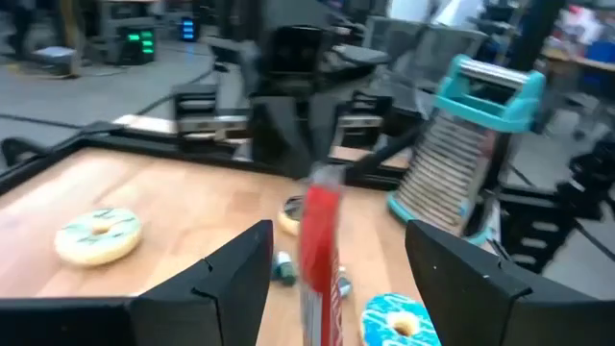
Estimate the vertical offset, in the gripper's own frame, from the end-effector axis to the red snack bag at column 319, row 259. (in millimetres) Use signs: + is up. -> -26
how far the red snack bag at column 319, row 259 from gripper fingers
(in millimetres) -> 33
